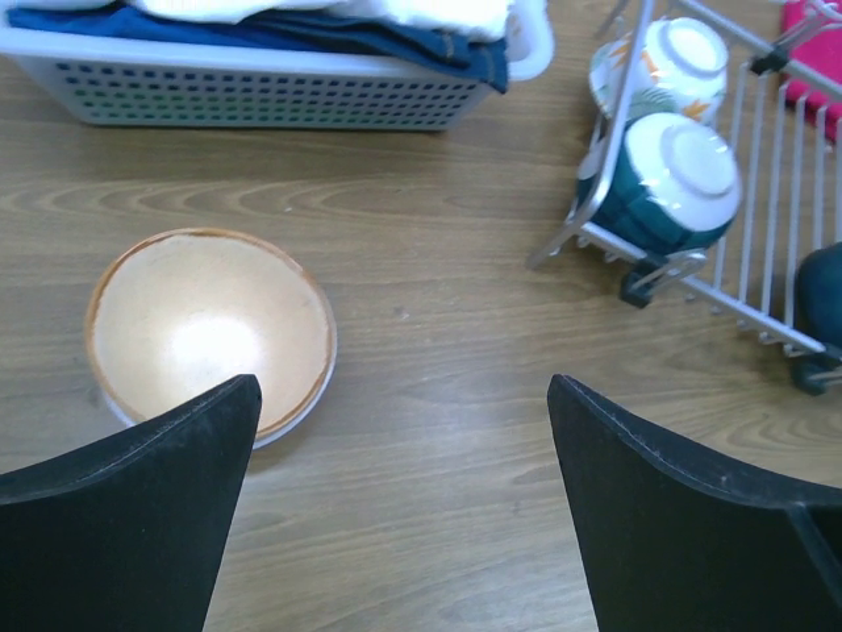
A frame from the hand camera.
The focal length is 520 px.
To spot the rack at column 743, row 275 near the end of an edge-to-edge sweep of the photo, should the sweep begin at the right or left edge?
left
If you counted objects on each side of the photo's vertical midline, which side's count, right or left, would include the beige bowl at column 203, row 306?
left
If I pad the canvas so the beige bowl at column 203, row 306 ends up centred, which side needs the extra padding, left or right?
left
